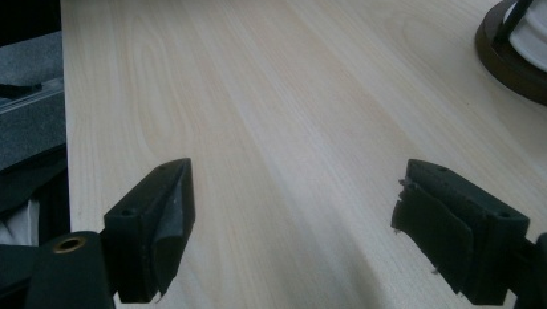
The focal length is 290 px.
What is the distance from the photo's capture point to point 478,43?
19.4 cm

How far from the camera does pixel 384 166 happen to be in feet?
0.512

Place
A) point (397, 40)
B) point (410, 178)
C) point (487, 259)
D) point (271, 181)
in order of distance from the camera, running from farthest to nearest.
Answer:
point (397, 40), point (271, 181), point (410, 178), point (487, 259)

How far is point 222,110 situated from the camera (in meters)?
0.186

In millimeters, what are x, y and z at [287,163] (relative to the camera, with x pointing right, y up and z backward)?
(8, -5, -162)

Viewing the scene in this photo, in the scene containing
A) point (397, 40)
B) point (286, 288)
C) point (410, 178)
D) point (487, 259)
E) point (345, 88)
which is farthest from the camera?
point (397, 40)

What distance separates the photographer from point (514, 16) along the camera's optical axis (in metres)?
0.168

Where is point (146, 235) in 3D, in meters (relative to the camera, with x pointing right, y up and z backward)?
(-0.029, -0.018, -0.065)

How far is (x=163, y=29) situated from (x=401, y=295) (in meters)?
0.248

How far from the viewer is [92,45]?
23.5cm

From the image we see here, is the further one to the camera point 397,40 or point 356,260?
point 397,40

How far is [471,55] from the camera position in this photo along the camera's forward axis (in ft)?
0.642

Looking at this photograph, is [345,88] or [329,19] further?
[329,19]

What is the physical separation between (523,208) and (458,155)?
0.037m

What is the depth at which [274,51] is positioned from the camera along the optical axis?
0.702ft

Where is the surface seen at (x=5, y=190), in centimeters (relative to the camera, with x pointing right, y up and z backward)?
(-26.0, -3.5, -27.6)

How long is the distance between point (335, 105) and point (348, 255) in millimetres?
91

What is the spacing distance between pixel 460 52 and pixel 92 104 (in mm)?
257

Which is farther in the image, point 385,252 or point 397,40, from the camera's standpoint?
point 397,40

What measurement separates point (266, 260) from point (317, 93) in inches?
4.29

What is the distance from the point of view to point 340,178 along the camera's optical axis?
0.154m

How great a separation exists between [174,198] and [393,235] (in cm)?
10.5

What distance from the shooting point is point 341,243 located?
0.448 ft
